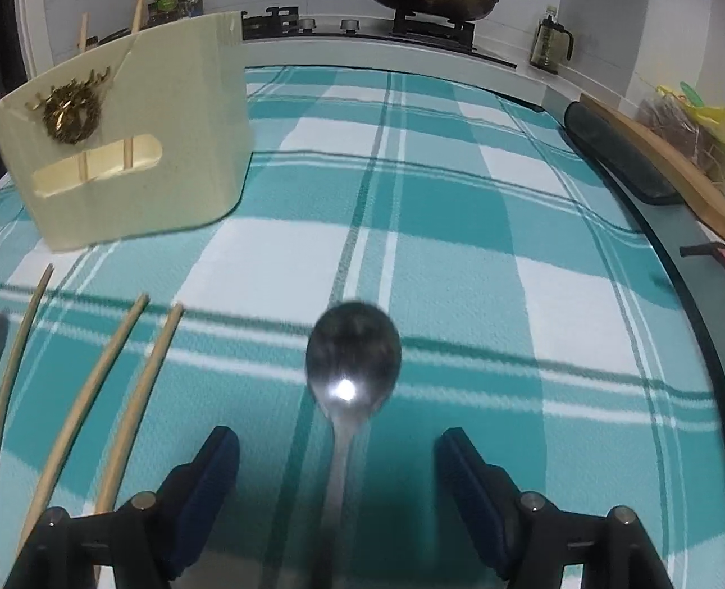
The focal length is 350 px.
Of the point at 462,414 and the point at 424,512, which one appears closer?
the point at 424,512

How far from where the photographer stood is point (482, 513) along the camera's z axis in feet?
0.235

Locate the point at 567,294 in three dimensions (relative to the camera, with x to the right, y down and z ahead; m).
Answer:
(0.121, -0.004, 0.178)

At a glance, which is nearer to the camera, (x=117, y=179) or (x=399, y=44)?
(x=117, y=179)

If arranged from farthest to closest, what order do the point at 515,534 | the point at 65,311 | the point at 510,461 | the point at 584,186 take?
the point at 584,186, the point at 65,311, the point at 510,461, the point at 515,534

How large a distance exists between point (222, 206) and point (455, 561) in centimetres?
21.2

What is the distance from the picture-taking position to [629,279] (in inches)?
7.91

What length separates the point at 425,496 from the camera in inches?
4.08

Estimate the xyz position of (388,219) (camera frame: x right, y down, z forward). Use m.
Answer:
(0.016, -0.045, 0.204)

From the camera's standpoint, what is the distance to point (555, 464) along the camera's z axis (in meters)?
0.112

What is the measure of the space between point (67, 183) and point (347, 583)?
0.242 metres

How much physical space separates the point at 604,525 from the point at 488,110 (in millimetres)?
495

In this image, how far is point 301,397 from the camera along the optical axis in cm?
12.6

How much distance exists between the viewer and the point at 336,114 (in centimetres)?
33.2

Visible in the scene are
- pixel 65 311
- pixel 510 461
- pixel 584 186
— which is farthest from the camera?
pixel 584 186

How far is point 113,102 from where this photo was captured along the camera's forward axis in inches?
4.64

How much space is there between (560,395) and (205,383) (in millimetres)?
154

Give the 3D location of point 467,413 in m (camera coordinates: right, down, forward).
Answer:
(0.042, 0.046, 0.126)

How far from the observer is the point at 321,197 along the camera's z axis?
216 mm

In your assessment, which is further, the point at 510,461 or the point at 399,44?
the point at 399,44

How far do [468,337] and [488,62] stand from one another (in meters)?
0.601

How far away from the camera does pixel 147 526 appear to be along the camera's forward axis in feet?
0.175

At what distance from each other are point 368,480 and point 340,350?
0.153 feet
